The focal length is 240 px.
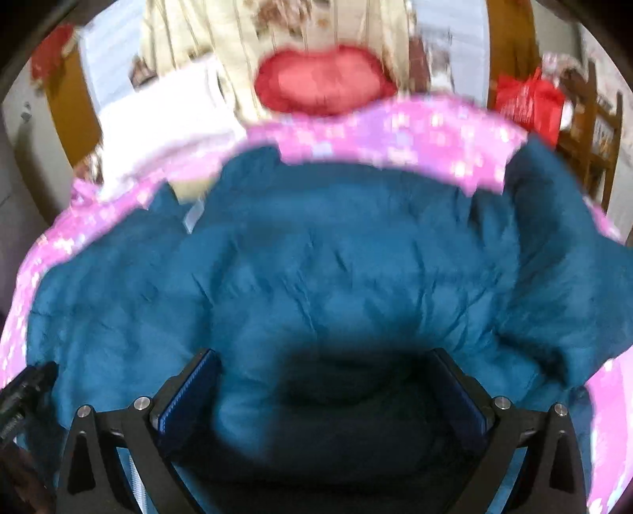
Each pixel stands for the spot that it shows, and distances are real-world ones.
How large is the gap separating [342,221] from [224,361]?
0.405 feet

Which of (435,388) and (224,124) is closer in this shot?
(435,388)

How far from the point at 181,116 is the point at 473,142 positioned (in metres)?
0.673

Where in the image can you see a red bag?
(530,99)

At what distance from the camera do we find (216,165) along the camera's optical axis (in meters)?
0.369

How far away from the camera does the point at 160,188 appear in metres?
0.268

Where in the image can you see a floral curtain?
(276, 23)

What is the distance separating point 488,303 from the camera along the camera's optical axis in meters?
0.113

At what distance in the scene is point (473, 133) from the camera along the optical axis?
1.242 feet

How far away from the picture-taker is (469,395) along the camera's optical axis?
0.068 meters

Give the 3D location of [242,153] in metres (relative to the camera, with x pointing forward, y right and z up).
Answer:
(0.236, -0.085, 0.142)

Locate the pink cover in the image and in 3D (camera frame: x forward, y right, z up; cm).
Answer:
(415, 134), at (37.8, 18.6, 27.9)

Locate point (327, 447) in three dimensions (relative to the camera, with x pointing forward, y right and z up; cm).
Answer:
(8.1, 0.4, -6.7)

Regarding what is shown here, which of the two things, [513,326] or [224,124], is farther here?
[224,124]

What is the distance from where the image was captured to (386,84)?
0.583 m

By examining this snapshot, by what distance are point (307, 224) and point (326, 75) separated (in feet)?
2.280

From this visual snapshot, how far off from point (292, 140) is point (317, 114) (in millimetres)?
310

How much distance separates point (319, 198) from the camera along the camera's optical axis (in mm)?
192

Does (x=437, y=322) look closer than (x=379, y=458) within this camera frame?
No

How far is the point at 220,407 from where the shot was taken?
94mm
